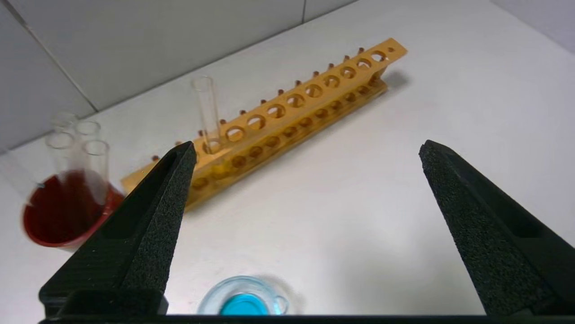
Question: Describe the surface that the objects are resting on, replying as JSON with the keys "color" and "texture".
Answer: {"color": "white", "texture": "smooth"}

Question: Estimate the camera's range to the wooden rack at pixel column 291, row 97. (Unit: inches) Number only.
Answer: 14.6

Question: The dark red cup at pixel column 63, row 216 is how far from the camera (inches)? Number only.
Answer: 12.3

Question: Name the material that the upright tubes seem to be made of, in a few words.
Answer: Clear glass or plastic

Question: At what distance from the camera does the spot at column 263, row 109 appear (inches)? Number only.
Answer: 13.8

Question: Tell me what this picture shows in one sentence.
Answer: Between two dark gripper fingers, a white surface holds a long wooden rack with a test tube standing in it, a red cup containing more clear tubes, and a clear round container with something bright blue inside.

